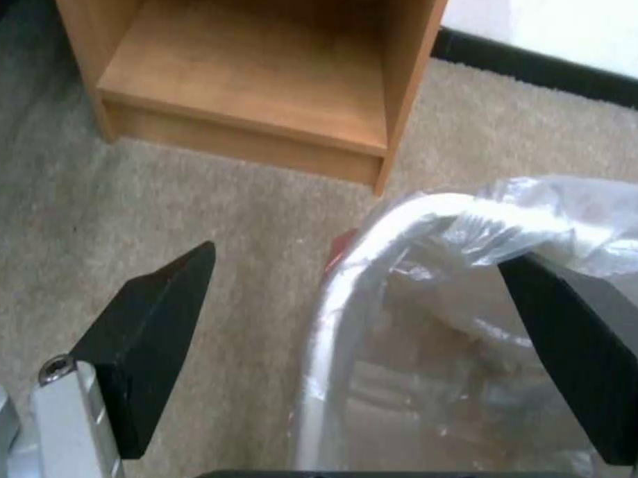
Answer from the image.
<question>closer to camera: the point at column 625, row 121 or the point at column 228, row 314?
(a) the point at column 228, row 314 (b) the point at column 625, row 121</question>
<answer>a</answer>
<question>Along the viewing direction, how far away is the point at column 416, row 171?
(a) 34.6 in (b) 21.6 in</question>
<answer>b</answer>
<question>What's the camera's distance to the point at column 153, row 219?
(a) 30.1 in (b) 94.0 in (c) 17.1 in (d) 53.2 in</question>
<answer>c</answer>
